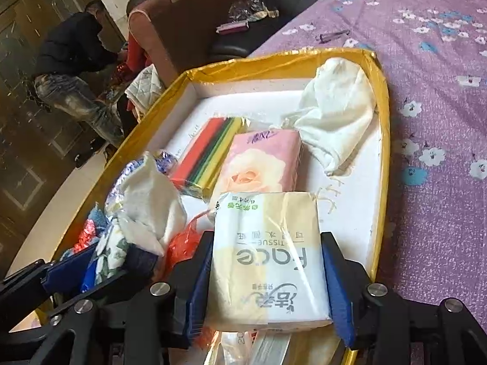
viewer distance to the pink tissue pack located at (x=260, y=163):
18.1 cm
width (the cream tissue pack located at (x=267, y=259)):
4.3 cm
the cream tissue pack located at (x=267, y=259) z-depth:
9.8 cm
